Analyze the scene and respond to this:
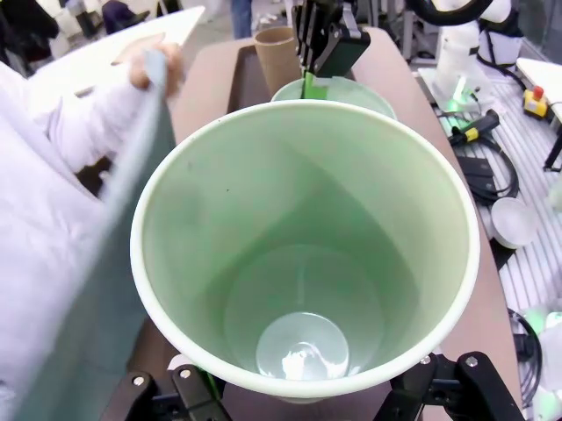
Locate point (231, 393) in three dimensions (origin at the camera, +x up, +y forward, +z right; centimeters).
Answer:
(-22.8, 36.2, -6.3)

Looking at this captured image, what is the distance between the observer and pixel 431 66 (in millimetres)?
2218

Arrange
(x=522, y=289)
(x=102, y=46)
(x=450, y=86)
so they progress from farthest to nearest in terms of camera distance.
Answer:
(x=102, y=46), (x=450, y=86), (x=522, y=289)

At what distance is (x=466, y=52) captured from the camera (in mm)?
688

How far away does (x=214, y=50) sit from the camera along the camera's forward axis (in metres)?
0.901

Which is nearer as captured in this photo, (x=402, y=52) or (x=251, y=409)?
(x=251, y=409)

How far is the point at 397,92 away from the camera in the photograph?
660 millimetres

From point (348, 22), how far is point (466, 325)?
396mm

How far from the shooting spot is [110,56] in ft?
3.593

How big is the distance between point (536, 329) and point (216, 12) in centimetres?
436.7

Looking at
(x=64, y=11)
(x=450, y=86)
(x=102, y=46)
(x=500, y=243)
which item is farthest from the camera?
(x=64, y=11)

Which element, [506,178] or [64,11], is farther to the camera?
[64,11]

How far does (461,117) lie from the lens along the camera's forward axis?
791mm

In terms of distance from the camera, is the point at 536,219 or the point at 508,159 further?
the point at 508,159

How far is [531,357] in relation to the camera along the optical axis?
1.302 ft

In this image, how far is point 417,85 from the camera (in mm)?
667

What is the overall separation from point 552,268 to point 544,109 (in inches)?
21.79

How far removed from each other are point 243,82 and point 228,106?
126 mm

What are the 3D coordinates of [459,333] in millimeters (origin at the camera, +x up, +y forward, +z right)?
(-160, 364, 242)

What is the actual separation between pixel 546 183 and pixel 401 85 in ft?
1.561

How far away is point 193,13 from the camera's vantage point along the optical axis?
1.245m

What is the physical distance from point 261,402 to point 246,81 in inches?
27.56

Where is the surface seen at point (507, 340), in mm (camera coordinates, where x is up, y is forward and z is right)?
(-175, 342, 317)
